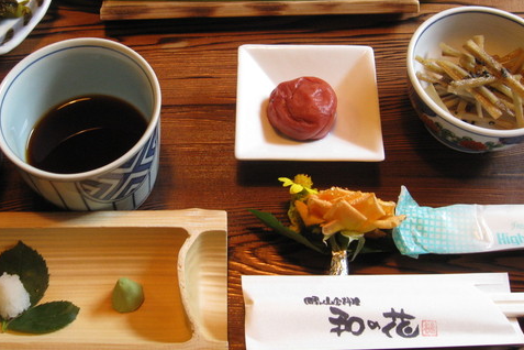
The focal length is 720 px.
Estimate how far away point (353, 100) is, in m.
0.400
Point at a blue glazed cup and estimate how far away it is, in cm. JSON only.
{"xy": [70, 84], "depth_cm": 37.1}
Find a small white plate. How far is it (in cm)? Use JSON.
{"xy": [8, 30], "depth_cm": 42.7}
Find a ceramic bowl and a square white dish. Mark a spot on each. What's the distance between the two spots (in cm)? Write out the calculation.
Ceramic bowl: at (497, 44), depth ≈ 40.5 cm
Square white dish: at (324, 67), depth ≈ 41.0 cm
Difference in the image plane ≈ 9.7 cm
Depth difference = 41.0 - 40.5 = 0.5 cm
Straight-line distance = sqrt(difference in the image plane^2 + depth difference^2) = sqrt(9.7^2 + 0.5^2) = 9.7 cm
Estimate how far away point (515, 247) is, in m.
0.354
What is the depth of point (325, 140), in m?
0.387
